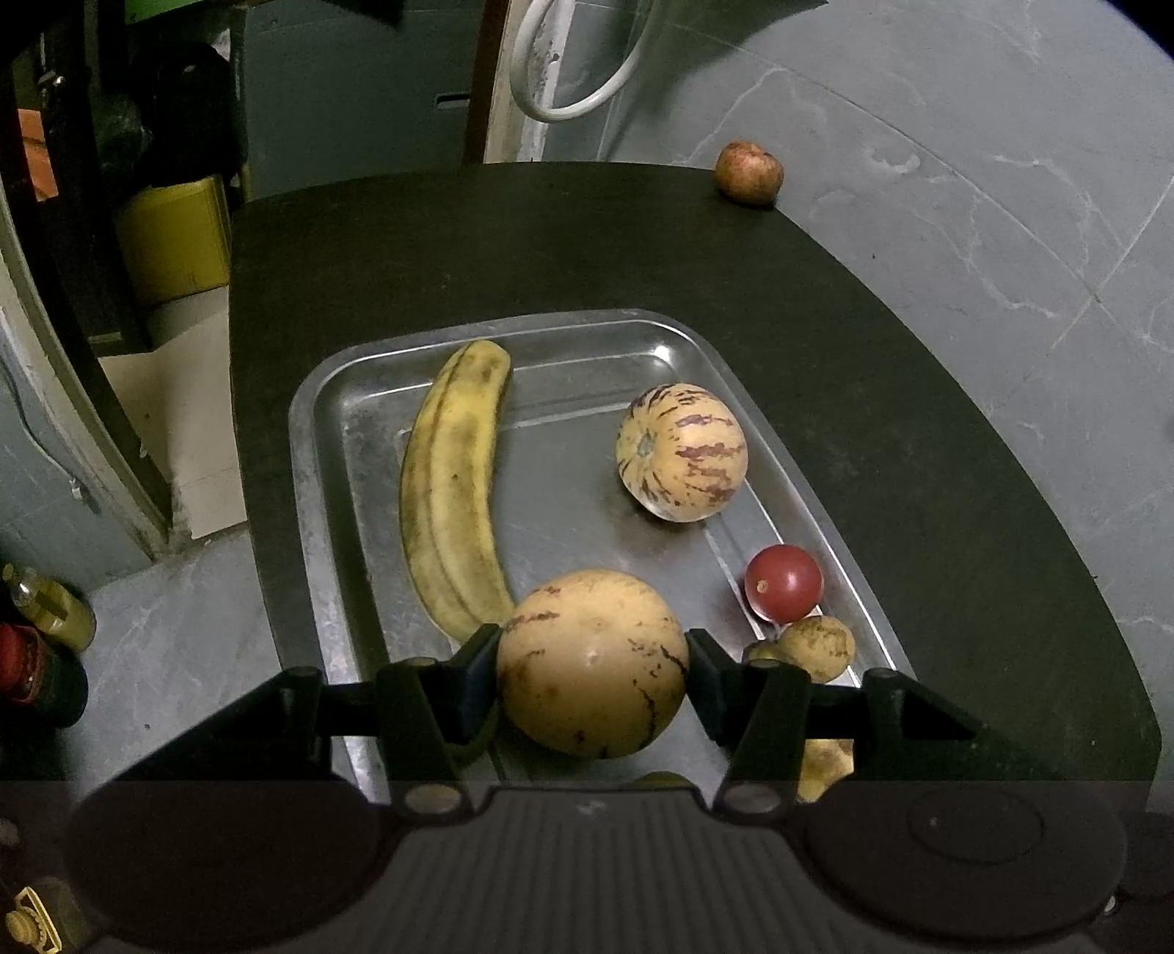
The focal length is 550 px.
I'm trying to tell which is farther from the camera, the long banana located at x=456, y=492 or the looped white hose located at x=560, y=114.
The looped white hose, by depth.
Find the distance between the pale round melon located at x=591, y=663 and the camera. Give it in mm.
127 mm, roughly.
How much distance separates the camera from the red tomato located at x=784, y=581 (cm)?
Approximately 19.0 cm.
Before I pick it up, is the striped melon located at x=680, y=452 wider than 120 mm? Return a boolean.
False
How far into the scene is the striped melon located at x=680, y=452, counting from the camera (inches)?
It's roughly 7.4 in from the lens.
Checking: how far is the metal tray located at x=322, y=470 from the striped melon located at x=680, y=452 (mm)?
Straight line: 133 mm.
